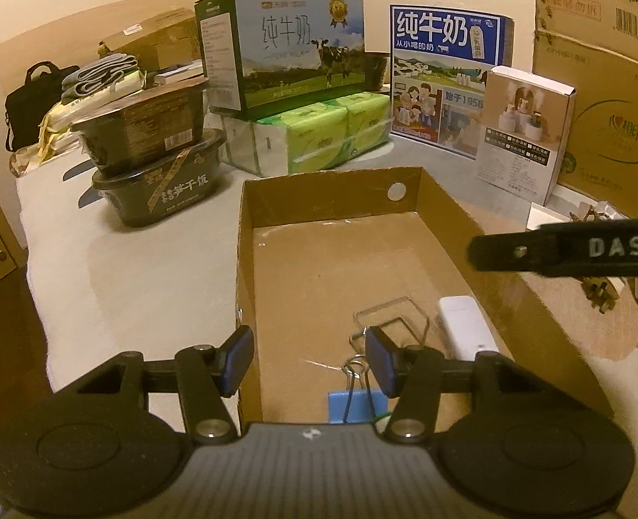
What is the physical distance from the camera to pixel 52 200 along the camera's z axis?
50.5 centimetres

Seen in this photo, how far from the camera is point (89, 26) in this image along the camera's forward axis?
2.763 ft

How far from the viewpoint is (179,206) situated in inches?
16.99

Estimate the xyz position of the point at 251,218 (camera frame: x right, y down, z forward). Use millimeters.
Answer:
(-75, -46, 362)

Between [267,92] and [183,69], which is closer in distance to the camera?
[267,92]

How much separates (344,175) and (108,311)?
11.60 inches

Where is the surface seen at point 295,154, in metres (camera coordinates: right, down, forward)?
(-0.032, -0.143, 0.439)

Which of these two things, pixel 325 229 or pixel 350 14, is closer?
pixel 325 229

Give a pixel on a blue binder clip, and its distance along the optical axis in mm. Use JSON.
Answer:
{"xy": [356, 404], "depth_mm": 201}

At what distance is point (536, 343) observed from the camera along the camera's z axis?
20.5cm

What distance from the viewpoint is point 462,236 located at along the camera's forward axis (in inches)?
12.18

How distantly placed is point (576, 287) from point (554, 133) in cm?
21.7

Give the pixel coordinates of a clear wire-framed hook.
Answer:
(391, 317)

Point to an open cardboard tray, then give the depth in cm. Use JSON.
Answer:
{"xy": [329, 192], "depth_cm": 37.1}

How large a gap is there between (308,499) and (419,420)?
31 mm

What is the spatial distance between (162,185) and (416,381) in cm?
40.7

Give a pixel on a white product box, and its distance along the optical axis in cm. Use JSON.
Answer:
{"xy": [525, 130], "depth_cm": 38.4}

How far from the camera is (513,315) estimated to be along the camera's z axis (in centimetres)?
23.4

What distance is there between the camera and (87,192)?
0.505 m

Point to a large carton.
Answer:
[610, 103]

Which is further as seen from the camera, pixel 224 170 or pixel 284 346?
pixel 224 170

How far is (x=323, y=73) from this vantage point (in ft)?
1.590
